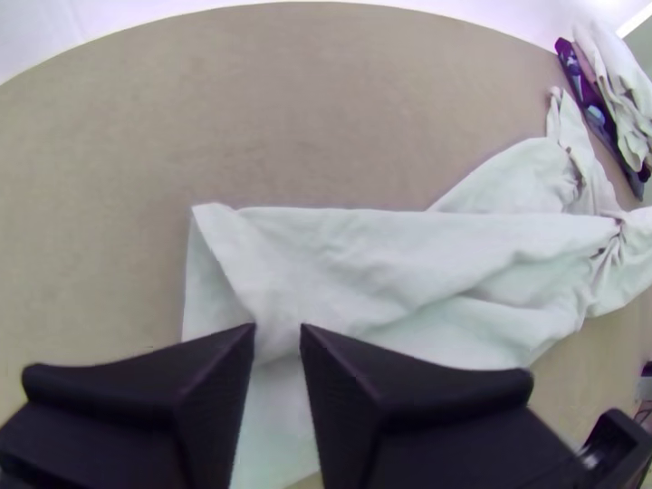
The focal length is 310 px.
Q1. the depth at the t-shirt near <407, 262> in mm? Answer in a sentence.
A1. The t-shirt near <407, 262> sits about 158 mm away.

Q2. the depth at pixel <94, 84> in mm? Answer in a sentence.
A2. Pixel <94, 84> sits about 151 mm away.

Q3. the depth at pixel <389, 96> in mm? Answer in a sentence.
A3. Pixel <389, 96> sits about 214 mm away.

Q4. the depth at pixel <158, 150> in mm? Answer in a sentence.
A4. Pixel <158, 150> sits about 157 mm away.

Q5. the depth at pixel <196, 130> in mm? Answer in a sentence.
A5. Pixel <196, 130> sits about 166 mm away.

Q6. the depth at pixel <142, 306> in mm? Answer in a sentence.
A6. Pixel <142, 306> sits about 139 mm away.

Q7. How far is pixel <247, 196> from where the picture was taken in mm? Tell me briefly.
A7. Looks like 167 mm.

